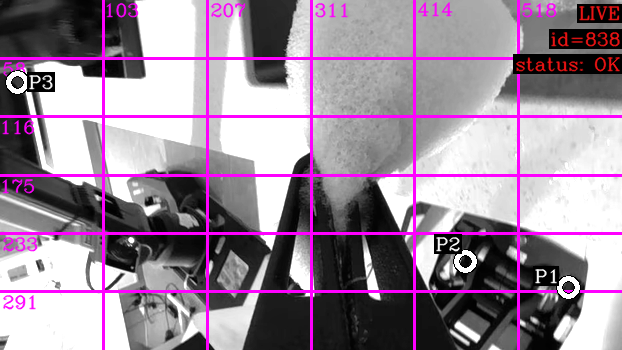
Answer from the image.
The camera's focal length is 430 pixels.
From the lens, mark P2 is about 112.5 cm away.
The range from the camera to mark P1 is 105.5 cm.
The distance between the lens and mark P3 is 119.1 cm.
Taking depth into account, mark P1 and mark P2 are 23.7 cm apart.
